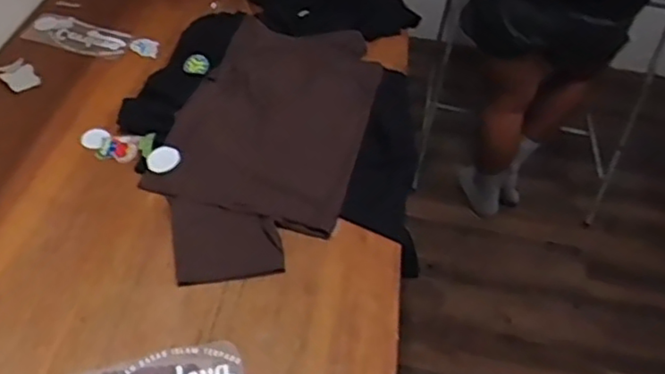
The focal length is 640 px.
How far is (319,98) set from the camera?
127.1cm

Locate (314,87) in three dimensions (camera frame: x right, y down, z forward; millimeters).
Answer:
(-39, -202, 1290)

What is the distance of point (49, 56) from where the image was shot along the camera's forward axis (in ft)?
4.378

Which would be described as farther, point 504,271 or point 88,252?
point 504,271

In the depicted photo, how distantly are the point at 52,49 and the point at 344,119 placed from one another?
67.8 centimetres

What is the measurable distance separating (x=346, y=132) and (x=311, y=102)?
0.102 m

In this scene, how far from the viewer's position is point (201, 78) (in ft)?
4.262

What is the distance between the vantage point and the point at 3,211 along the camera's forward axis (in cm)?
103.1

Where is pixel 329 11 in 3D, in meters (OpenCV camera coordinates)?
(-0.010, -0.498, 1.791)

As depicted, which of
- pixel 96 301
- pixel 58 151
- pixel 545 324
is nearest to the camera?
pixel 96 301

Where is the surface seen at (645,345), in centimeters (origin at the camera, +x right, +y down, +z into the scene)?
(93.4, 47.5, 206.8)

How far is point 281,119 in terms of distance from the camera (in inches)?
47.97

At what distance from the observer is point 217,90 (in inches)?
49.87

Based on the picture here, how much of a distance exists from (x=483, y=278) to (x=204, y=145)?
1254 mm

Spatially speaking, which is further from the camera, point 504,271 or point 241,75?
point 504,271

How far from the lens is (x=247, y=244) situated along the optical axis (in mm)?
1049

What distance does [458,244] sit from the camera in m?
2.203

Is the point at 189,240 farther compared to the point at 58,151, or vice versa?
the point at 58,151

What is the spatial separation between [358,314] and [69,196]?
0.532m

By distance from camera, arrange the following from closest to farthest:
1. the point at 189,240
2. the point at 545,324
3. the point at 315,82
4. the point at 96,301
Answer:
the point at 96,301
the point at 189,240
the point at 315,82
the point at 545,324

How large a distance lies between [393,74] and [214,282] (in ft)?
2.191

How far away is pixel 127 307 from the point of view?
94.0 centimetres

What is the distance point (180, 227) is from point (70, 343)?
0.255 metres
